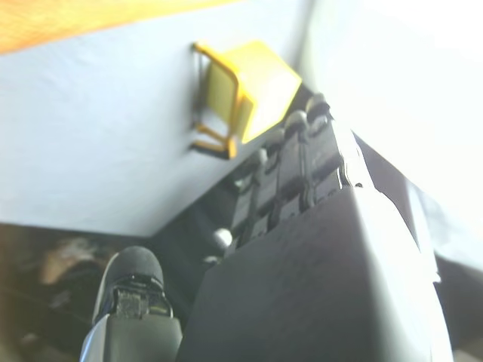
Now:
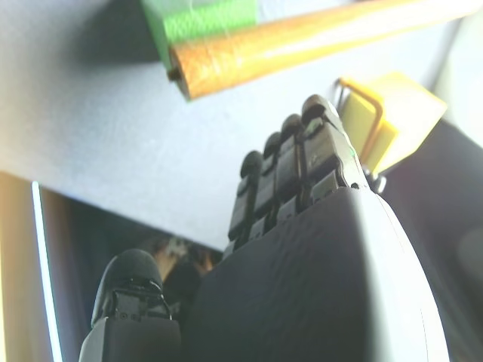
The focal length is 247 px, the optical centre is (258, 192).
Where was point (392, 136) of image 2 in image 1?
[251, 108]
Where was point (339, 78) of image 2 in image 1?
[194, 42]
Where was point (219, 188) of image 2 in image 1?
[64, 168]
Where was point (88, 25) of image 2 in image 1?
out of view
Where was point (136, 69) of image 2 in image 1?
out of view
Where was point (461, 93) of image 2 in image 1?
[319, 66]
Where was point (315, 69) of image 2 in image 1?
[161, 29]
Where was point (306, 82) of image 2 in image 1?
[151, 44]
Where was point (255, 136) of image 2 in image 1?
[98, 106]
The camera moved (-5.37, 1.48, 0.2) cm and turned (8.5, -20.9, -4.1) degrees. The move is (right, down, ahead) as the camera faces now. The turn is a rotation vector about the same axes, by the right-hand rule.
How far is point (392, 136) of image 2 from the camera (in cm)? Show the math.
In image 1: (251, 108)
Lens distortion: small
With the camera's turn undone = (251, 108) rotated by (-8.5, 20.9, 4.1) degrees = (348, 147)
Shift in x = 348 - 392 = -44 px
Pixels from centre = 348 - 258 = 90 px
Depth = (focal length × move right - pixels from centre × move ahead) / shift = (247 × (-5.37) - 90 × 0.2) / (-44) = (-1326.39 - 18) / (-44) = -1344.39 / (-44) = 30.6 cm
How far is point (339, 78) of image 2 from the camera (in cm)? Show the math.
In image 1: (194, 42)
Lens distortion: small
With the camera's turn undone = (194, 42) rotated by (-8.5, 20.9, 4.1) degrees = (296, 90)
Shift in x = 296 - 339 = -43 px
Pixels from centre = 296 - 258 = 38 px
Depth = (focal length × move right - pixels from centre × move ahead) / shift = (247 × (-5.37) - 38 × 0.2) / (-43) = (-1326.39 - 7.6) / (-43) = -1333.99 / (-43) = 31.0 cm
